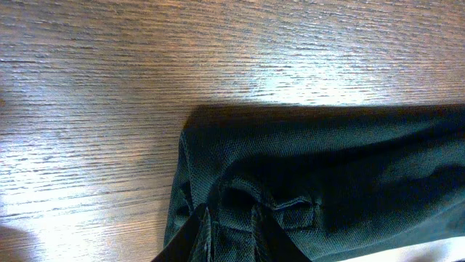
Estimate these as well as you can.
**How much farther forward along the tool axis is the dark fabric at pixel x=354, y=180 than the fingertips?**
approximately 1.5 in

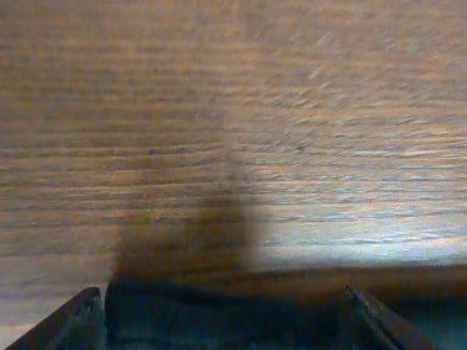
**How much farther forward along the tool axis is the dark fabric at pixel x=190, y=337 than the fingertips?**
approximately 0.3 in

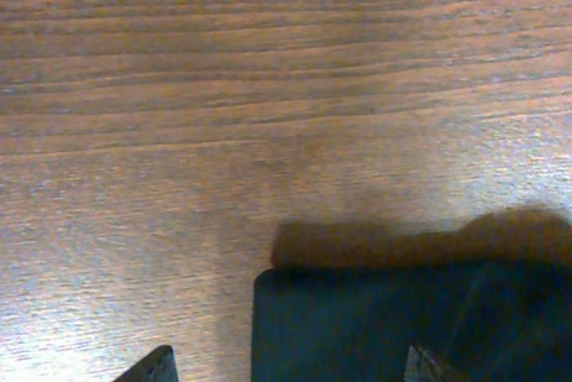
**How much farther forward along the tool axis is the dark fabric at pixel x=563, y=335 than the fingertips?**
approximately 2.9 in

